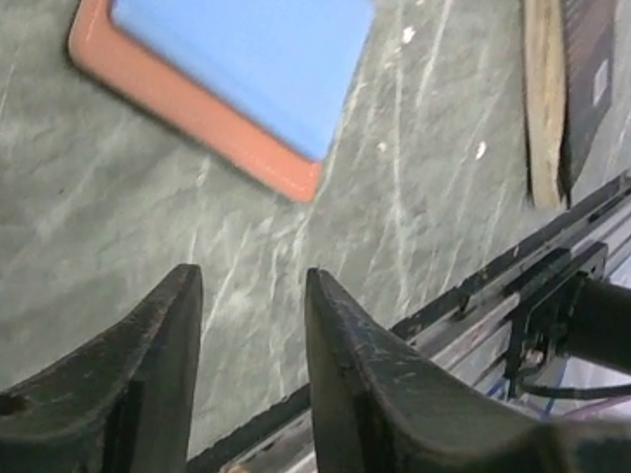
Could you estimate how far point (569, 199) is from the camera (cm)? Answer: About 43 centimetres.
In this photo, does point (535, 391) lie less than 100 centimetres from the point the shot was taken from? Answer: Yep.
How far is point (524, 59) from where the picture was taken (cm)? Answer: About 38 centimetres.
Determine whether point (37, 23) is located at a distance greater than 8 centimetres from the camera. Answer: Yep.
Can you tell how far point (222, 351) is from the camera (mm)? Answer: About 225 millimetres.
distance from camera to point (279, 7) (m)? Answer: About 0.20 metres.
